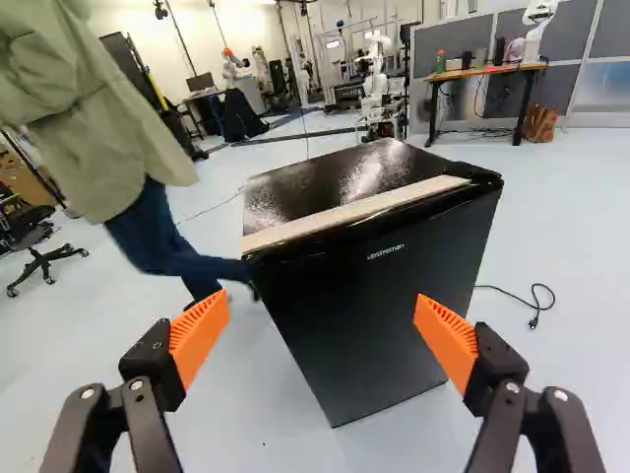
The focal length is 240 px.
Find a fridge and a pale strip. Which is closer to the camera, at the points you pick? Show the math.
Fridge: at (379, 286), depth ≈ 46.3 cm
Pale strip: at (353, 213), depth ≈ 41.6 cm
Depths: 41.6 < 46.3
Closer to the camera: pale strip
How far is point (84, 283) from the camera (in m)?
1.86
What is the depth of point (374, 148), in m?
0.67
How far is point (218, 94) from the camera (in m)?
4.92
